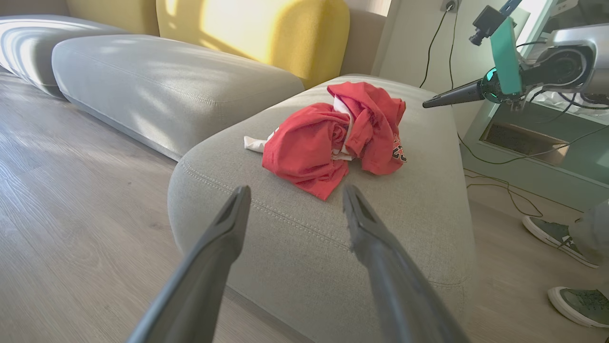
**Am I right that the clothing @ (328, 137) is closer to the camera than the spot at pixel (155, 87), or not?**
yes

**Determine whether the spot at pixel (483, 261) or the pale cabinet @ (524, 143) is closer to the camera.**
spot at pixel (483, 261)

**please estimate depth for the spot at pixel (452, 189)
Measure in cm. Number only.**
41.9

**Which would the camera see as farther away: the spot at pixel (402, 166) or the spot at pixel (508, 187)?**
spot at pixel (508, 187)

**Say the depth of the spot at pixel (508, 134). Measure in cm. Number only.**
113.5

**How far do you reckon the clothing @ (328, 137) is from the pale cabinet @ (524, 143)? Measure in cm. Number only.**
129.8

